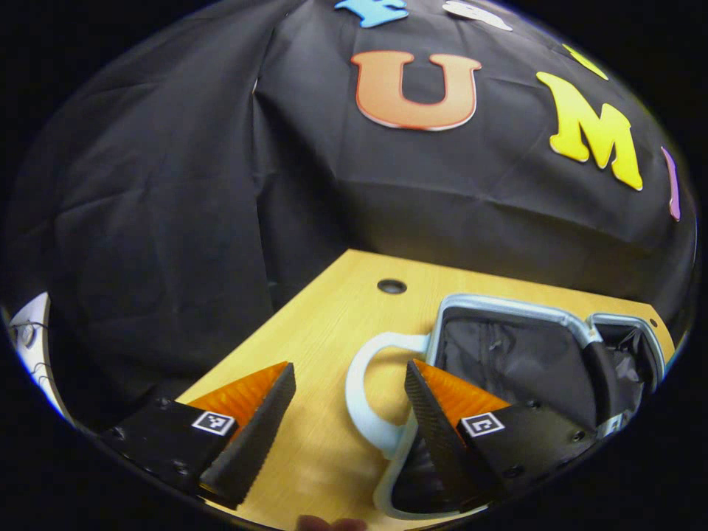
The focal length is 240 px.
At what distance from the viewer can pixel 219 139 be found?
0.385m

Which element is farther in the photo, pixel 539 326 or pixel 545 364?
pixel 539 326

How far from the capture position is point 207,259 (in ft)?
1.551

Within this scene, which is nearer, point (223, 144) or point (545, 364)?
point (545, 364)

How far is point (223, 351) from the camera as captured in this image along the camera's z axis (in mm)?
572

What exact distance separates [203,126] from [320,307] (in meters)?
0.506

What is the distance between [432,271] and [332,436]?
15.04 inches

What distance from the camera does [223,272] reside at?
505 mm

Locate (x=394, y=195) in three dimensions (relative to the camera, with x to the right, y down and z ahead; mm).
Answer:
(82, -164, 454)

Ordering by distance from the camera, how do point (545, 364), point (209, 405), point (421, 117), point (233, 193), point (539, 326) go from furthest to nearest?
point (233, 193) > point (421, 117) > point (539, 326) > point (545, 364) > point (209, 405)

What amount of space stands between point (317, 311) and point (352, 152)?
1.214 ft

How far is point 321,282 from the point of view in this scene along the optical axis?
1.233ft

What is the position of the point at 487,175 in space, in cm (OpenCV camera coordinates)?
(26.1, -20.1, 37.3)

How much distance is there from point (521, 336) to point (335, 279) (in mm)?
294

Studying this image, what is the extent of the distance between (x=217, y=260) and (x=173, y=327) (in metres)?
0.258

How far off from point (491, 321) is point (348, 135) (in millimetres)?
468

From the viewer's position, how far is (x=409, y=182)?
43.2 cm

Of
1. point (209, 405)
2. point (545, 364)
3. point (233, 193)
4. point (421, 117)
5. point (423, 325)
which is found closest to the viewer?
point (209, 405)

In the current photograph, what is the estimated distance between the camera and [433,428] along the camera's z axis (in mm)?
75

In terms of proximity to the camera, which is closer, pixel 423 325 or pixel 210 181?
pixel 423 325

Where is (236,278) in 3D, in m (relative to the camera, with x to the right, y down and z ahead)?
(-0.291, 0.035, 0.526)

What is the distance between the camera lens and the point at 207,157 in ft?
1.269

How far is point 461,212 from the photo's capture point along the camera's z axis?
42.4cm
